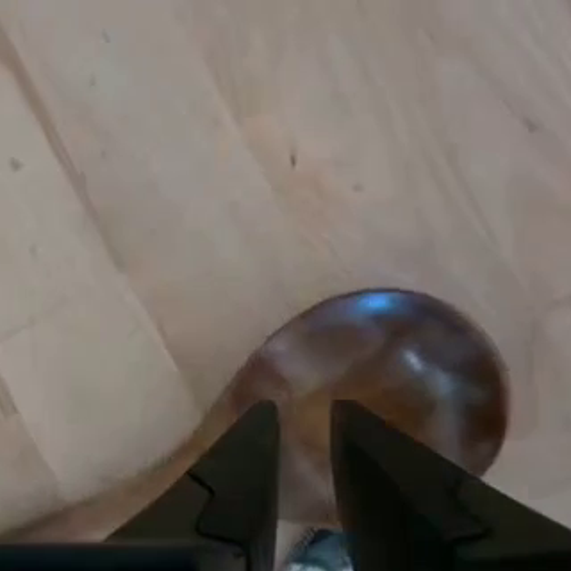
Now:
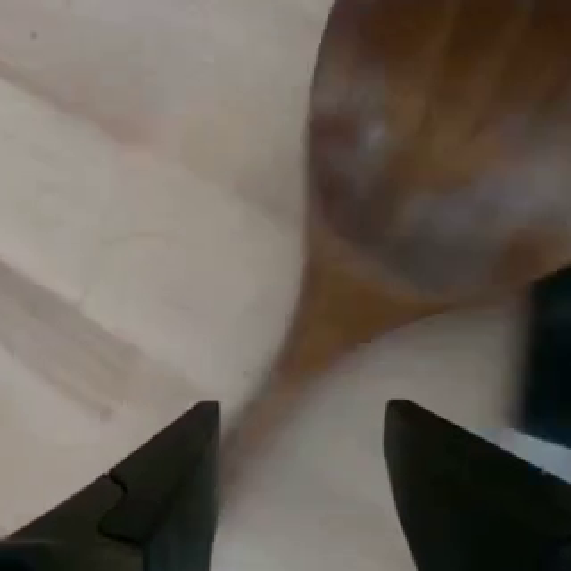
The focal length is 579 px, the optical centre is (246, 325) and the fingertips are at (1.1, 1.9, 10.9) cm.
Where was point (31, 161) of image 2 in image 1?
[35, 227]
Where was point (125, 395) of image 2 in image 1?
out of view
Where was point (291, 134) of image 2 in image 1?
[236, 349]
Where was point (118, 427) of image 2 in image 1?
out of view
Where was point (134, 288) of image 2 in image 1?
[48, 363]
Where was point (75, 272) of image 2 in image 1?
[6, 317]
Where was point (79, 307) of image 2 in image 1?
out of view
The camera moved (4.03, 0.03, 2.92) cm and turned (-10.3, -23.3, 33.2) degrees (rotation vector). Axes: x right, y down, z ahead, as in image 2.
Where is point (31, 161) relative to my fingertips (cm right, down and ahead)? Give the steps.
Same point in image 1: (35, 227)
Lens distortion: small
With the camera's turn undone = (35, 227) rotated by (10.3, 23.3, -33.2) degrees = (218, 195)
Parallax in x = 218 - 31 = 187 px
Pixels from centre = 218 - 246 = -28 px
Depth = (focal length * move right - pixels from centre * move ahead) / parallax = (579 * 4.03 - (-28) * 2.92) / 187 = (2333.37 - (-81.76)) / 187 = 2415.13 / 187 = 12.9 cm
Right of the camera = (x - centre x) * depth / focal length = (31 - 246) * 12.9 / 579 = -4.8 cm
Down from the camera = (y - centre y) * depth / focal length = (161 - 325) * 12.9 / 579 = -3.7 cm
Offset = (right, down, depth) - fingertips = (-4.8, -3.7, 12.9) - (1.1, 1.9, 10.9) = (-5.9, -5.6, 2.0) cm
Between the fingers? no
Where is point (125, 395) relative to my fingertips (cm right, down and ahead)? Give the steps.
Same point in image 1: out of view, so can't triangulate
Depth: about 14.3 cm
Right of the camera = (x - centre x) * depth / focal length = (125 - 246) * 14.3 / 579 = -3.0 cm
Down from the camera = (y - centre y) * depth / focal length = (395 - 325) * 14.3 / 579 = 1.7 cm
Offset = (right, down, depth) - fingertips = (-3.0, 1.7, 14.3) - (1.1, 1.9, 10.9) = (-4.1, -0.2, 3.4) cm
Between the fingers? no
